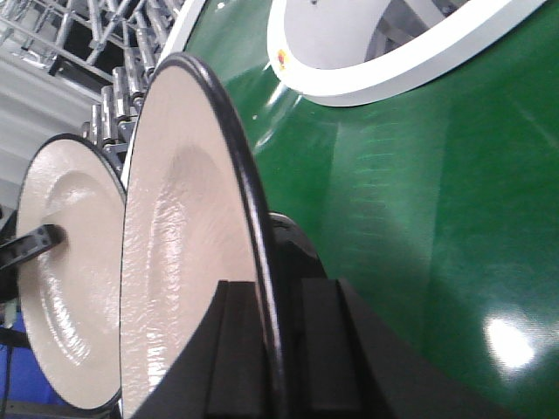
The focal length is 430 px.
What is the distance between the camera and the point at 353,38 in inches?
31.83

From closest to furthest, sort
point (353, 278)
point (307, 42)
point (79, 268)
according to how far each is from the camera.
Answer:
point (79, 268)
point (353, 278)
point (307, 42)

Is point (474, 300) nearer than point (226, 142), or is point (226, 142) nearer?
point (226, 142)

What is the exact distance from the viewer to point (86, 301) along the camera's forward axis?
1.294 feet

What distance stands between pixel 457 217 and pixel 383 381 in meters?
0.360

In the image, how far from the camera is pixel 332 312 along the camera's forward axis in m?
0.103

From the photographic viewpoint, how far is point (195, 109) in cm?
16.6

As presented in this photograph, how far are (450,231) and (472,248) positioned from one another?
28 millimetres

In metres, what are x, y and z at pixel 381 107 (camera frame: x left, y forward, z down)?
(-0.127, 0.539, -0.108)

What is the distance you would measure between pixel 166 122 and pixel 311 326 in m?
0.137

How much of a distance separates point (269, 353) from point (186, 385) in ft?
0.060

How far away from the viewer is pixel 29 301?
0.431m

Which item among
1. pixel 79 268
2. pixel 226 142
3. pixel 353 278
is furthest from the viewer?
pixel 353 278

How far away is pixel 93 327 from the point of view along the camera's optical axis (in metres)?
0.382

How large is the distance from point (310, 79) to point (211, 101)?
52.8 centimetres

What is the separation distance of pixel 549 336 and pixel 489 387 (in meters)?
0.058

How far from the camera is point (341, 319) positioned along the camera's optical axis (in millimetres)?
101

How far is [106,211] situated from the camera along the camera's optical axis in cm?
38.0

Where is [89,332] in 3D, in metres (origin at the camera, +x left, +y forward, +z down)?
(0.166, 0.383, 0.121)

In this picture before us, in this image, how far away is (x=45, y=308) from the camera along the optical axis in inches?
16.54

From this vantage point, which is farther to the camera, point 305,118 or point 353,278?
point 305,118

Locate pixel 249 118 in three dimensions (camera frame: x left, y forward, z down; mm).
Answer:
(54, 798, -142)
